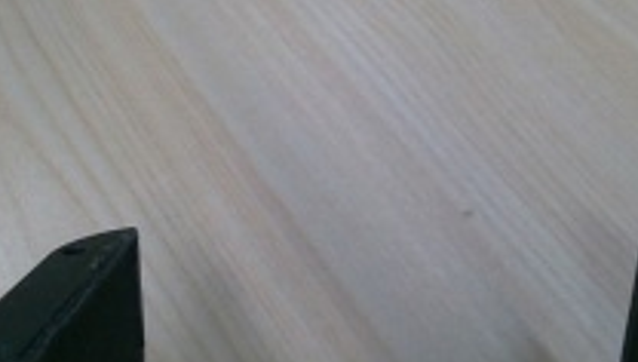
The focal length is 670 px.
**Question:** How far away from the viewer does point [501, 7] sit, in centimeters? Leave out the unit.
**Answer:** 15.4

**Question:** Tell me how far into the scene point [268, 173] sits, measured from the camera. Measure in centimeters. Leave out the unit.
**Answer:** 13.5

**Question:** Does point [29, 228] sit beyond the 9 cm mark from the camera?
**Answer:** yes

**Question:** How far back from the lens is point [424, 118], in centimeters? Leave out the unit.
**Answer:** 14.1

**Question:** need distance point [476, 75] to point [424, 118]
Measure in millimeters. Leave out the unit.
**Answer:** 16

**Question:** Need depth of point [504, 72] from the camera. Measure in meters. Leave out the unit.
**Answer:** 0.147

